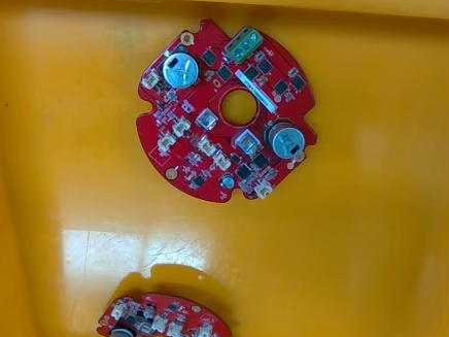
the round red circuit board at pixel 190,137 grip opening (cm)	9.1
depth to the round red circuit board at pixel 190,137 (cm)	21.1
